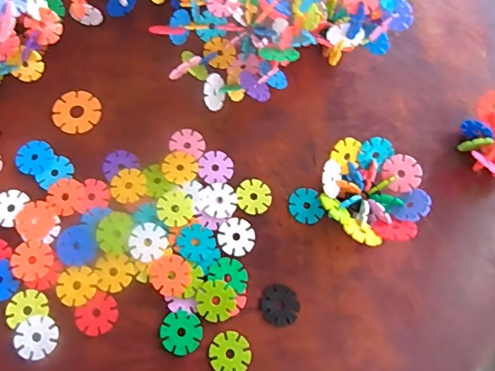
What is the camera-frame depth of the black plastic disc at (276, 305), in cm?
37.2
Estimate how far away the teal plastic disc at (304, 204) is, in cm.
41.1
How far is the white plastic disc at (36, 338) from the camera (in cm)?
35.4
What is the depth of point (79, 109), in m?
0.432
